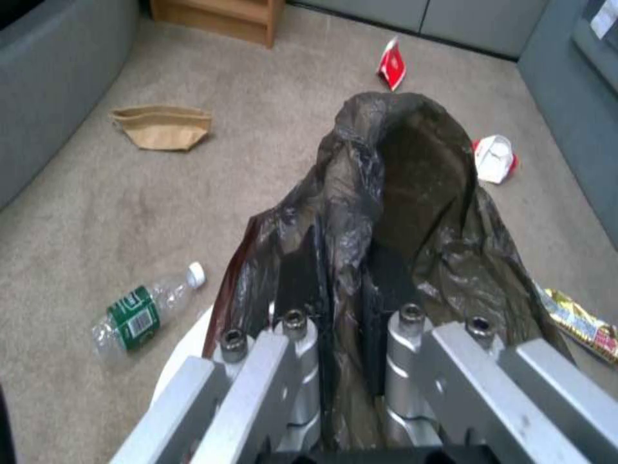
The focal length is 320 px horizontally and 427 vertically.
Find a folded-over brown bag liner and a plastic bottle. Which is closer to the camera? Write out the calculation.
Folded-over brown bag liner: at (155, 127), depth ≈ 74.2 cm
Plastic bottle: at (129, 323), depth ≈ 46.6 cm
Depths: 46.6 < 74.2
Closer: plastic bottle
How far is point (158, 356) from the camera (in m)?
0.508
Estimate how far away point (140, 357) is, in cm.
50.3
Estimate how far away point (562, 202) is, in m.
0.873
